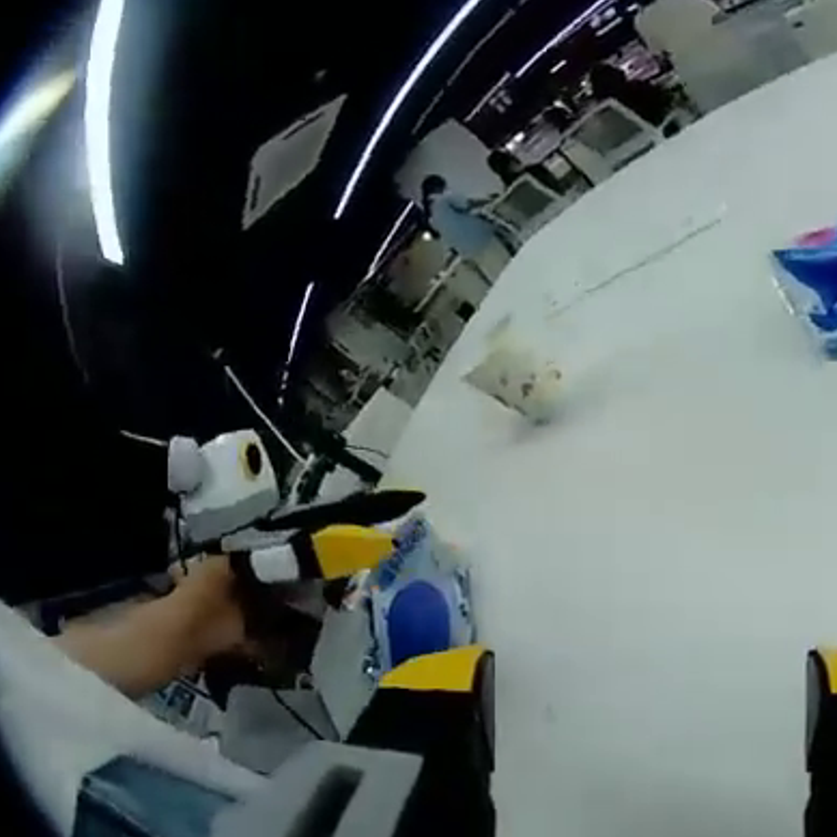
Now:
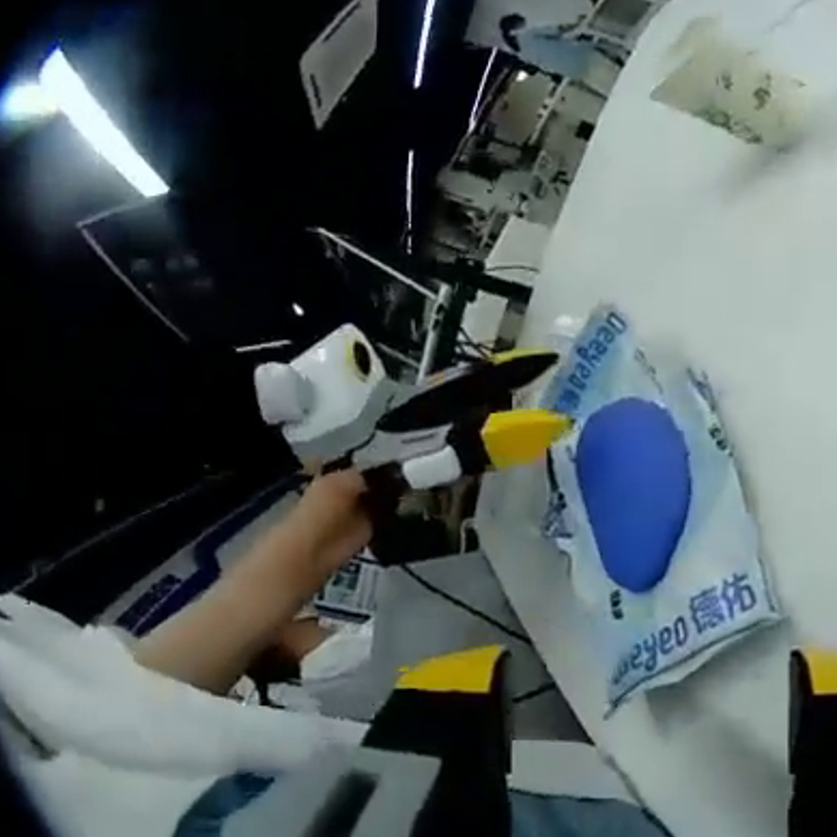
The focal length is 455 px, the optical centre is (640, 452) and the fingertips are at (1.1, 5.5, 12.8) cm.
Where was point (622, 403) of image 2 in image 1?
[419, 584]
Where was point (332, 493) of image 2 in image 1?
[206, 577]
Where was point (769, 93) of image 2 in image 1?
[532, 387]
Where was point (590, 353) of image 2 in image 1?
[403, 547]
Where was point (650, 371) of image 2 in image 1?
[436, 565]
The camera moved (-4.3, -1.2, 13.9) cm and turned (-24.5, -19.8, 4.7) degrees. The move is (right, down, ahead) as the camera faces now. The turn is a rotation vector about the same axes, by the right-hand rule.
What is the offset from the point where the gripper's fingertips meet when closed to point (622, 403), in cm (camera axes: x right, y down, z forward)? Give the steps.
Match in image 1: (419, 584)
Lens distortion: too large to triangulate
Depth ≈ 25.0 cm
Right of the camera = (x − centre x) × depth ÷ focal length = (622 − 640) × 25.0 ÷ 455 = -1.0 cm
Down from the camera = (y − centre y) × depth ÷ focal length = (403 − 452) × 25.0 ÷ 455 = -2.7 cm
From the fingertips = (right, down, depth) − fingertips = (-1.0, -2.7, 25.0) − (1.1, 5.5, 12.8) = (-2.1, -8.2, 12.2) cm
If I closed now, would that point be between the fingertips? no
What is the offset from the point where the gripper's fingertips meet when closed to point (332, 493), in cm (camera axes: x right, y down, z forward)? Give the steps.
Match in image 1: (206, 577)
Lens distortion: too large to triangulate
Depth ≈ 24.9 cm
Right of the camera ≈ -20.4 cm
Down from the camera ≈ 2.8 cm
From the fingertips = (right, down, depth) − fingertips = (-20.4, 2.8, 24.9) − (1.1, 5.5, 12.8) = (-21.5, -2.7, 12.1) cm
If I closed now, would that point be between the fingertips? no
